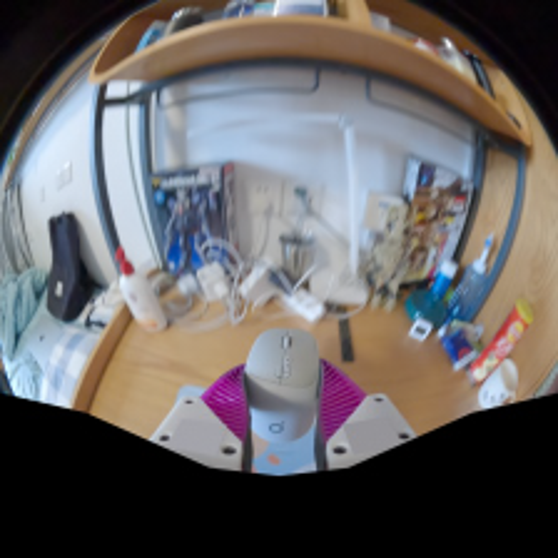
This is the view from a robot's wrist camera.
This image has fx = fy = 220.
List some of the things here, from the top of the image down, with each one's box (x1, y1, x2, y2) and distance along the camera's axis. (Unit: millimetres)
- blue model kit box: [152, 162, 239, 277]; 441 mm
- white bottle: [117, 249, 167, 331]; 352 mm
- teal bottle: [404, 262, 458, 329]; 455 mm
- white cable: [227, 264, 249, 326]; 476 mm
- white power strip: [281, 289, 326, 324]; 458 mm
- white cable: [252, 289, 279, 311]; 487 mm
- white cable: [162, 296, 192, 319]; 479 mm
- white cable: [174, 311, 229, 334]; 465 mm

